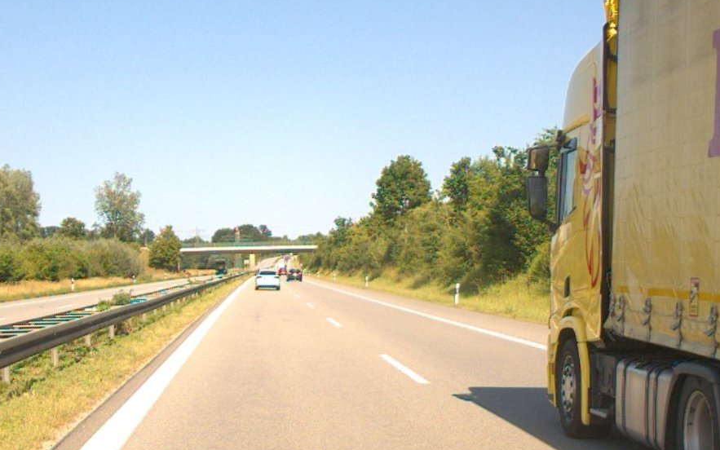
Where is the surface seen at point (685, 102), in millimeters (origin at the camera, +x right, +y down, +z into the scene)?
(2254, -810, 9306)

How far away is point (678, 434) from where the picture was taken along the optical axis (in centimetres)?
963

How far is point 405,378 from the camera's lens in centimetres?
1845

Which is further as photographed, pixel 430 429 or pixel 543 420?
pixel 543 420

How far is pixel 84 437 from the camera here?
11.6m

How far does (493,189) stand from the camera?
224 ft

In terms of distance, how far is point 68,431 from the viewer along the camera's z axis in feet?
39.5

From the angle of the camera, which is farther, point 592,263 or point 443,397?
point 443,397

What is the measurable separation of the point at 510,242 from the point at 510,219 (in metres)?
3.23

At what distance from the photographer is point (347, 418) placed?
13452 mm

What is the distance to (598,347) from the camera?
1174 cm

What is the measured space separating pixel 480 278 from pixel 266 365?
177ft

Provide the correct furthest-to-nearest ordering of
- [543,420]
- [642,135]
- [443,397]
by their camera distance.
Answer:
[443,397], [543,420], [642,135]

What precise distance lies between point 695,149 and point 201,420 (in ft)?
19.9

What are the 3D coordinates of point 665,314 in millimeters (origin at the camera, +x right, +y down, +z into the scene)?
(2199, 615, 9622)

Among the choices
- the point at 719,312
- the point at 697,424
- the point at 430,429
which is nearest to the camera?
the point at 719,312

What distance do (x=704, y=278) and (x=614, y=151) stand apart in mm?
2778

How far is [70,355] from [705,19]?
45.8 feet

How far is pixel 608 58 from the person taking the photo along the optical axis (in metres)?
12.0

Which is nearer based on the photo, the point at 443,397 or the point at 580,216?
the point at 580,216

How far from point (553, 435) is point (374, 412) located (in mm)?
2325

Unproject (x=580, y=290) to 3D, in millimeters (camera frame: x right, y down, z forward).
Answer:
(2057, 589, 12452)

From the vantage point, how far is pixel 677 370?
383 inches
